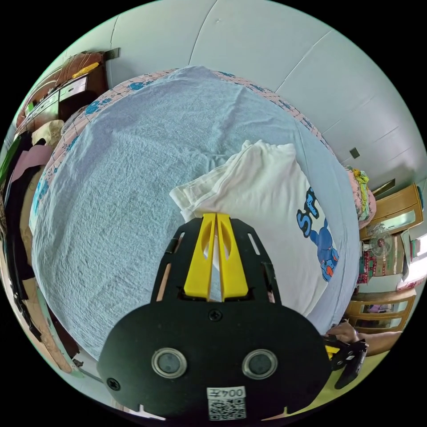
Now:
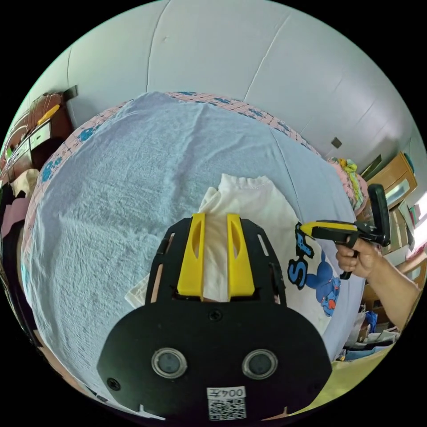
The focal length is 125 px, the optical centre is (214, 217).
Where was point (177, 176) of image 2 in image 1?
[223, 127]
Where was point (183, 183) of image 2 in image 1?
[227, 133]
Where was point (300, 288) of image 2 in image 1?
[304, 237]
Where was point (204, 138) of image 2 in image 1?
[243, 111]
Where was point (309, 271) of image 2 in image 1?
[312, 228]
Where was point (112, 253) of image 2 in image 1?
[164, 161]
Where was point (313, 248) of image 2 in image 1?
[317, 212]
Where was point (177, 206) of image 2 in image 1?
[222, 144]
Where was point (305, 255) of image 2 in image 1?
[310, 213]
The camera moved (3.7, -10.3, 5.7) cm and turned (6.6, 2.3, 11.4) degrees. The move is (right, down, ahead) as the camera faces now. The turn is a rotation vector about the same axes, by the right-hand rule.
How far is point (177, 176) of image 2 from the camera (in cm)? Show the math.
Same point in image 1: (223, 127)
Lens distortion: too large to triangulate
Depth by eye: about 21.1 cm
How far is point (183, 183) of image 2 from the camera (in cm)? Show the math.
Same point in image 1: (227, 133)
Lens distortion: too large to triangulate
Depth by eye: about 20.9 cm
